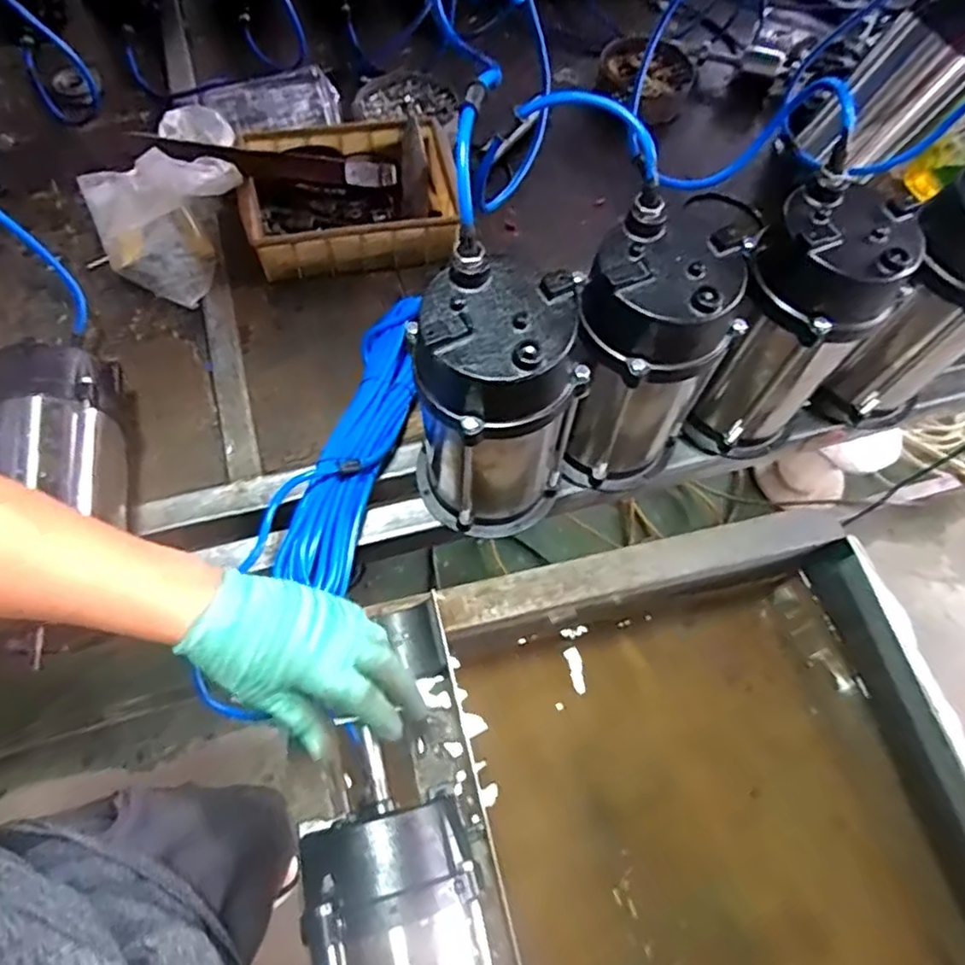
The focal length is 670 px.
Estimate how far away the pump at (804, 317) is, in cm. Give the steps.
Endpoints: (877, 190), (702, 452)
Real span ≈ 29.1 cm
Span in the image = √((877 - 702)² + (452 - 190)²) = 315 px
Depth = focal length · real span / span in the image = 670 · 29.1 / 315 = 61.9 cm
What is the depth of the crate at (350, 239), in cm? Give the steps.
Endpoints: (237, 200), (457, 200)
Real span ≈ 26.3 cm
Span in the image = 457 - 237 = 220 px
Depth = focal length · real span / span in the image = 670 · 26.3 / 220 = 80.1 cm
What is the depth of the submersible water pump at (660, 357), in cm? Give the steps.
Endpoints: (699, 216), (579, 486)
Real span ≈ 26.2 cm
Span in the image = √((699 - 579)² + (486 - 216)²) = 295 px
Depth = focal length · real span / span in the image = 670 · 26.2 / 295 = 59.5 cm
